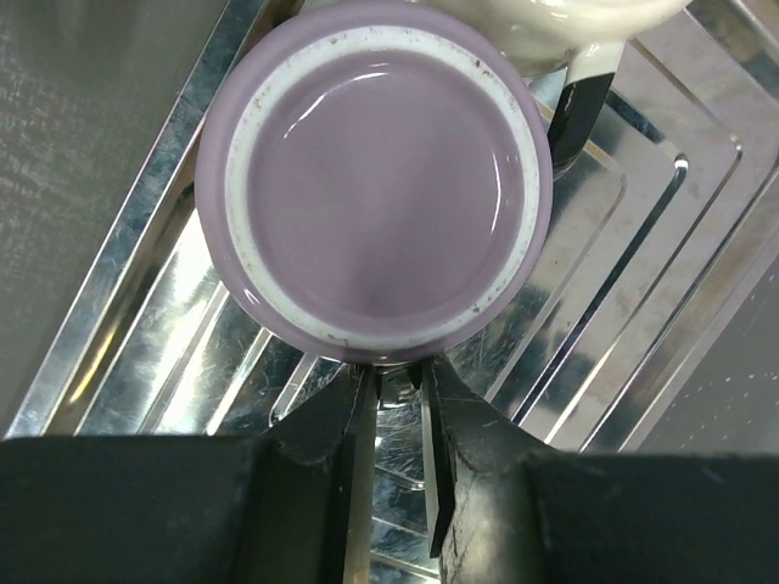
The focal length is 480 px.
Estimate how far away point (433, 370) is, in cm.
11.5
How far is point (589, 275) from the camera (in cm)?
22.3
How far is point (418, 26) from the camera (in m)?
0.098
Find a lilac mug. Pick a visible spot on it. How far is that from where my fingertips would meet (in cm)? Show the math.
Where the fingertips would meet: at (398, 354), depth ≈ 14.9 cm
Lilac mug: at (374, 170), depth ≈ 10.4 cm
Forward = object depth − fingertip depth = 10.4 − 14.9 = -4.5 cm
Right of the fingertips ≈ -0.6 cm
Down from the fingertips ≈ -4.6 cm
Distance = √(forward² + right² + down²) = √((-4.5)² + (-0.6)² + (-4.6)²) = 6.5 cm
